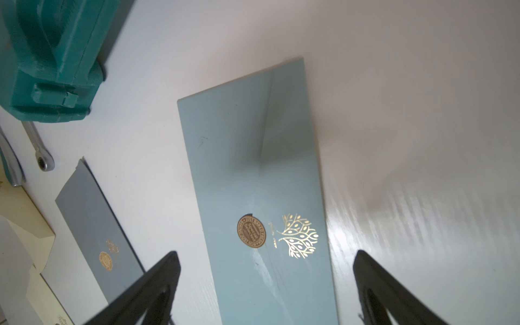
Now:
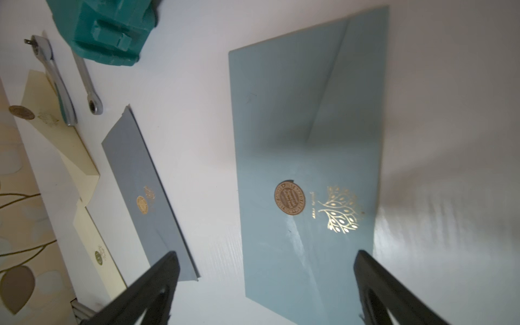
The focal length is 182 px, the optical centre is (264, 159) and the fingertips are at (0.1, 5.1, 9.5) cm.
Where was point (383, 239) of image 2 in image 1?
[339, 256]
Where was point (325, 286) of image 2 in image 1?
[298, 314]
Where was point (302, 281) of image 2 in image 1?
[276, 312]
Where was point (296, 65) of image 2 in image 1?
[238, 109]
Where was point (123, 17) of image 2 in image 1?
[66, 78]
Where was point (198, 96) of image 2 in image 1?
[153, 142]
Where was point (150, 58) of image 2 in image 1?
[102, 110]
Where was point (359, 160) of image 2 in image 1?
[303, 187]
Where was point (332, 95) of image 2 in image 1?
[271, 131]
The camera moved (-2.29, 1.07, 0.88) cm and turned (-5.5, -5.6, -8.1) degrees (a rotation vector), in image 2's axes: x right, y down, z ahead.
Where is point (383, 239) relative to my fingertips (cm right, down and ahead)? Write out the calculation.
Match in image 1: (339, 256)
Lens distortion: small
Corrected for the turn = (339, 256) rotated by (5.5, 5.6, 8.1) degrees = (343, 249)
Disparity in x = 343 - 383 = -40 px
Pixels from centre = 343 - 264 = 79 px
Depth = (focal length · move right - pixels from centre · move ahead) / disparity = (182 · (-2.29) - 79 · 0.88) / (-40) = (-416.78 - 69.52) / (-40) = -486.3 / (-40) = 12.2 cm
Right of the camera ≈ 8.0 cm
Down from the camera ≈ 5.0 cm
Offset = (right, down, depth) - fingertips = (8.0, 5.0, 12.2) - (0.1, 5.1, 9.5) = (7.9, -0.1, 2.7) cm
Between the fingers? no
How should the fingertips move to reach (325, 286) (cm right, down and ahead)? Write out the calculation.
Match in image 1: (298, 314)
Lens distortion: small
Corrected for the turn = (298, 314) rotated by (5.5, 5.6, 8.1) degrees = (294, 292)
Disparity in x = 294 - 325 = -31 px
Pixels from centre = 294 - 264 = 30 px
Depth = (focal length · move right - pixels from centre · move ahead) / disparity = (182 · (-2.29) - 30 · 0.88) / (-31) = (-416.78 - 26.4) / (-31) = -443.18 / (-31) = 14.3 cm
Right of the camera ≈ 4.8 cm
Down from the camera ≈ 9.3 cm
Offset = (right, down, depth) - fingertips = (4.8, 9.3, 14.3) - (0.1, 5.1, 9.5) = (4.7, 4.2, 4.8) cm
Between the fingers? no
